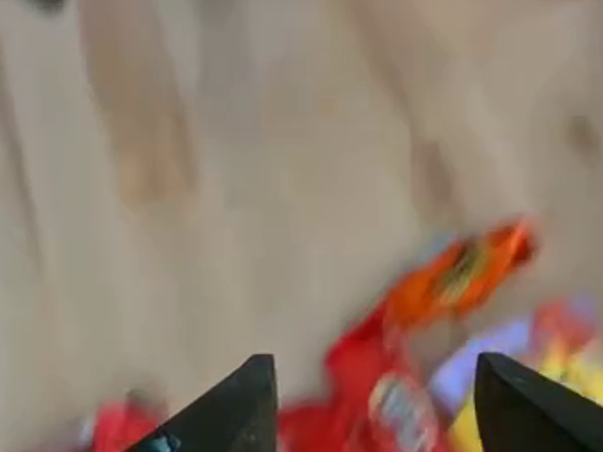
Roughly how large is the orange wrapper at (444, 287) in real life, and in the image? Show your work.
Real size ≈ 6.9 cm
Edges: (392, 323), (531, 230)
Size in pixels = √((531 - 392)² + (323 - 230)²) = 167 px
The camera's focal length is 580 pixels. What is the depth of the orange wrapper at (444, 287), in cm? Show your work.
Distance from the camera = focal length · real size / size in pixels = 580 · 6.9 / 167 = 24.0 cm
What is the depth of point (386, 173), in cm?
26.6
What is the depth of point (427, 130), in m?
0.27
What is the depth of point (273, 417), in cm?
9.1
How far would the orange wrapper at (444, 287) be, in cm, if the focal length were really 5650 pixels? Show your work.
Distance from the camera = focal length · real size / size in pixels = 5650 · 6.9 / 167 = 233.4 cm
